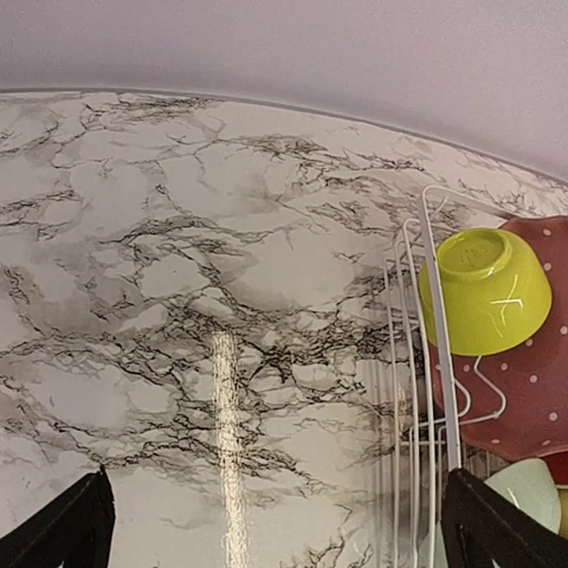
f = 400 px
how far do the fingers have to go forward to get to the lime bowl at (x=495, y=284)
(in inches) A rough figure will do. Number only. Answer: 6
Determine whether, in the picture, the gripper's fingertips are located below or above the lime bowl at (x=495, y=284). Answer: below
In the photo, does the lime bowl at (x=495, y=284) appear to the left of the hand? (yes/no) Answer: no
